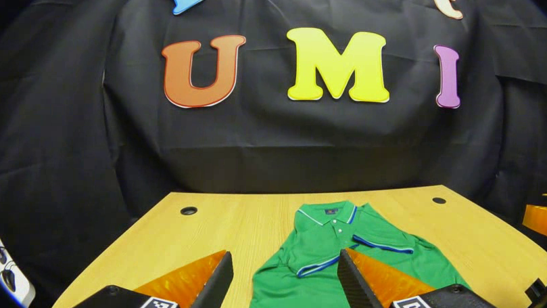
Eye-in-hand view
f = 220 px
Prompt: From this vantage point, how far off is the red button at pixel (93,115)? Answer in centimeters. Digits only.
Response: not found

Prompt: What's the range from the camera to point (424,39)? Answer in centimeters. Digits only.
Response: 55.7

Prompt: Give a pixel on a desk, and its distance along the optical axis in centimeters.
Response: (235,225), 50.4 centimeters

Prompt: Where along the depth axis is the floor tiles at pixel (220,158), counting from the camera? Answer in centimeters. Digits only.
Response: not visible

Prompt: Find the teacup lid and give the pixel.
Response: not found

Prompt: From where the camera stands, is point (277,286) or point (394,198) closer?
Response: point (277,286)

